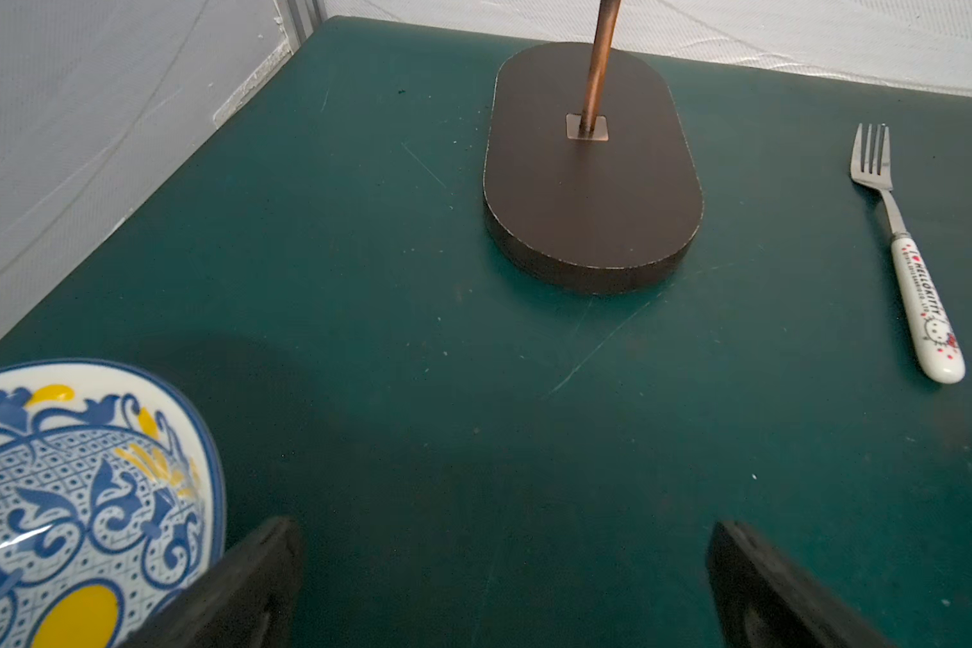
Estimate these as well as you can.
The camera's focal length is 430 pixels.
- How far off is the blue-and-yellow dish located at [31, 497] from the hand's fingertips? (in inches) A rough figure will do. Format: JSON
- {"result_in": 6}
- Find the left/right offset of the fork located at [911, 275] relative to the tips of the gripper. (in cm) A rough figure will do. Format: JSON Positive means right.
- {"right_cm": 21}
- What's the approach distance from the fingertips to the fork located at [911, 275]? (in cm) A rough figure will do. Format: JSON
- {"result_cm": 14}
